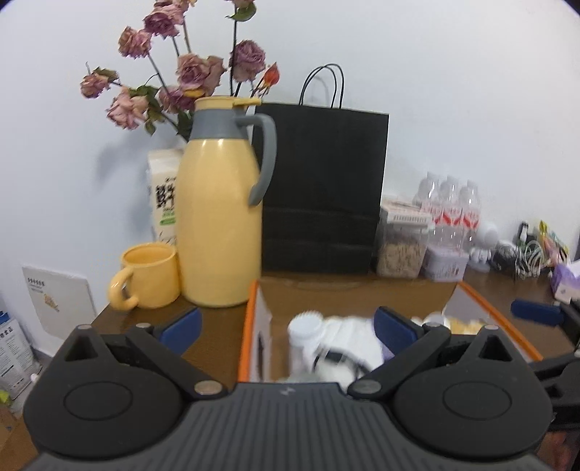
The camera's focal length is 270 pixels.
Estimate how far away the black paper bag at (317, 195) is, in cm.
53.2
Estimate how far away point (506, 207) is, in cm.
61.2
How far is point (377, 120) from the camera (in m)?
0.45
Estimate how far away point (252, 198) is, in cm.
36.5
